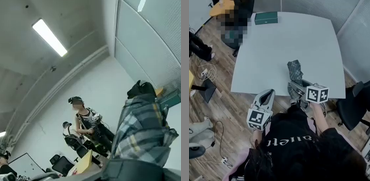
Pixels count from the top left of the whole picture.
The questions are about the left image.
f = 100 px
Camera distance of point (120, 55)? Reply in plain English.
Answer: 2.73 m, roughly.
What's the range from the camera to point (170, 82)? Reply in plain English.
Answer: Roughly 1.37 m.
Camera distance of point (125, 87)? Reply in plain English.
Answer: 3.12 m from the camera.
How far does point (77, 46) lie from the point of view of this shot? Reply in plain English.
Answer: It's about 3.31 m away.
